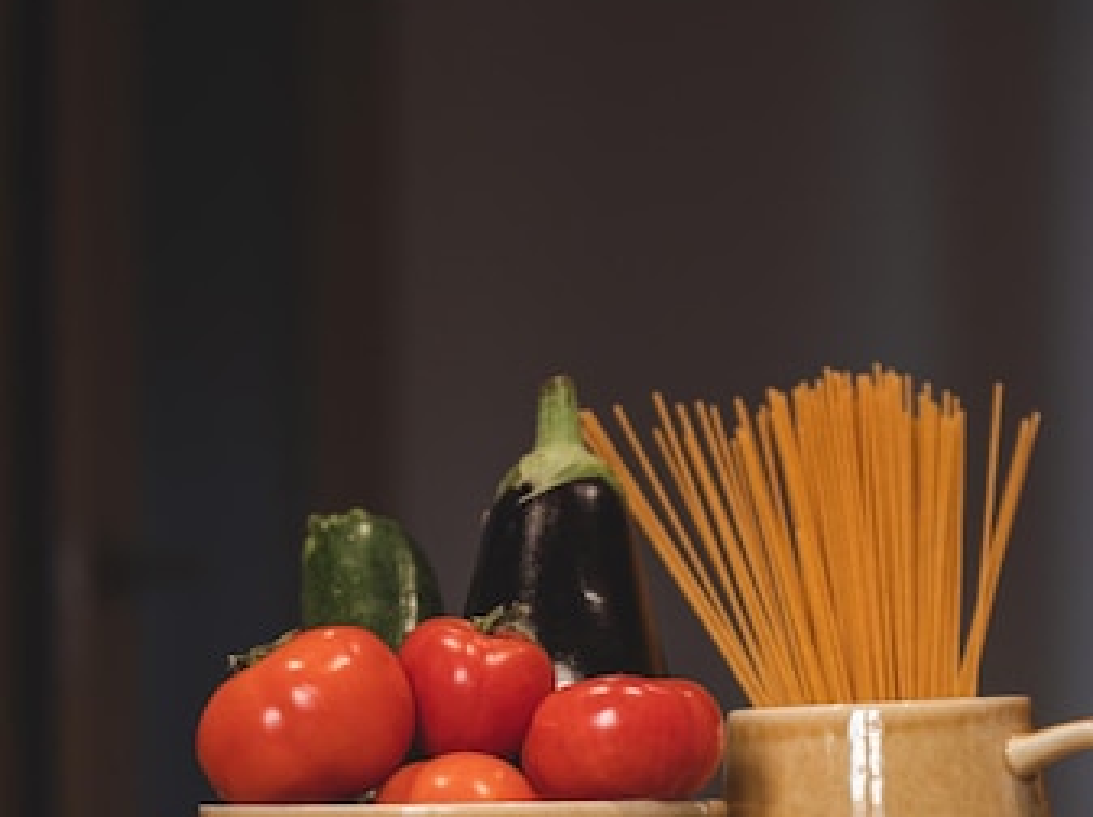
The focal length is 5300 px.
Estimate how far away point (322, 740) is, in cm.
146.7
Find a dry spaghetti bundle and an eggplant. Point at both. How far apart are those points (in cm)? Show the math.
Dry spaghetti bundle: at (828, 533), depth ≈ 155.0 cm
Eggplant: at (565, 556), depth ≈ 153.9 cm
Gap in the image plane ≈ 7.7 cm
Depth gap = 155.0 − 153.9 = 1.1 cm
Distance = √(gap in the image plane² + depth gap²) = √(7.7² + 1.1²) = 7.8 cm
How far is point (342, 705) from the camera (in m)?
1.468
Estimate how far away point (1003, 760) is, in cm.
150.9
